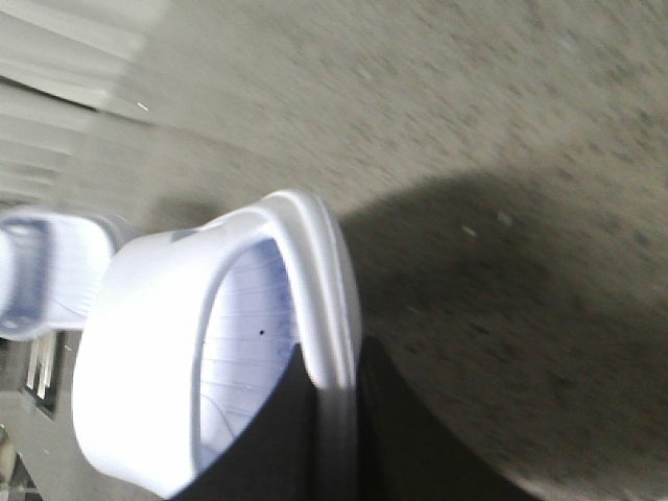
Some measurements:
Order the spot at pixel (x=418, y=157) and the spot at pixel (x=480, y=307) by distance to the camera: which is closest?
spot at pixel (x=480, y=307)

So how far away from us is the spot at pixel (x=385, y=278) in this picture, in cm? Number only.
23.1

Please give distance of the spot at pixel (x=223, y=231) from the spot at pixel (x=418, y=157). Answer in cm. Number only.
11.7

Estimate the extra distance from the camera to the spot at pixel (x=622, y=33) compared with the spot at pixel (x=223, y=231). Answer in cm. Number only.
2.2

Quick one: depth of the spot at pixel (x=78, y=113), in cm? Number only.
96.7

